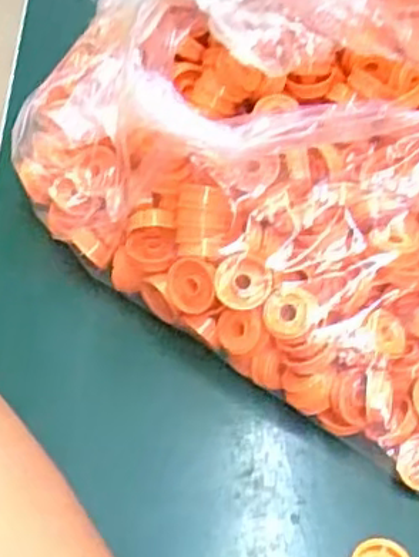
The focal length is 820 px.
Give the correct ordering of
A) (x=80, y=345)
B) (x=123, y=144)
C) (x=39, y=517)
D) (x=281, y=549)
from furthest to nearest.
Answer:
1. (x=80, y=345)
2. (x=123, y=144)
3. (x=281, y=549)
4. (x=39, y=517)

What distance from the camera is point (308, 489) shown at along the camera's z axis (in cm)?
36.3

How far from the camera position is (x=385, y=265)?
354mm

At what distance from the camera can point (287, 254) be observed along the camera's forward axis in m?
0.357

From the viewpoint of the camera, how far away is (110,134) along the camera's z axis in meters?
0.405

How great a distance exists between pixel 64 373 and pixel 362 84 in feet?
0.743

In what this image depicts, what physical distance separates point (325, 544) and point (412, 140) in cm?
18.5

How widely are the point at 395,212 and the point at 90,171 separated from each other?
0.155m

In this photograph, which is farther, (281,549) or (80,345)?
(80,345)

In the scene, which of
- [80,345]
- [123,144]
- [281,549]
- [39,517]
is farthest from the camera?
[80,345]

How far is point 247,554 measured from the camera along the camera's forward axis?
346 millimetres

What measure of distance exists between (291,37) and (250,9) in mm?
23

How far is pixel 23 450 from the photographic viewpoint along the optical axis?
322mm

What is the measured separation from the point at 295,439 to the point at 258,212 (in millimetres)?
106

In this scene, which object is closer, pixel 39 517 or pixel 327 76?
pixel 39 517

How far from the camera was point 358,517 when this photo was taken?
1.167 feet

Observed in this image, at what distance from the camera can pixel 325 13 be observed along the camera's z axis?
0.380 metres

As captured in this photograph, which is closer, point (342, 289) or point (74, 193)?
point (342, 289)

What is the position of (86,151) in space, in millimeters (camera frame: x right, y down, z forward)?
(-62, -64, 413)

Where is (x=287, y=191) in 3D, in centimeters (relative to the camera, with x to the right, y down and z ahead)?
(3.5, -3.9, 36.4)

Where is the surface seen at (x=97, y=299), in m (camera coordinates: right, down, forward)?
(-0.060, 0.011, 0.439)

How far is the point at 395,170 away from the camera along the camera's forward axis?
1.212ft

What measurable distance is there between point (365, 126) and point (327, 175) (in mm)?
29
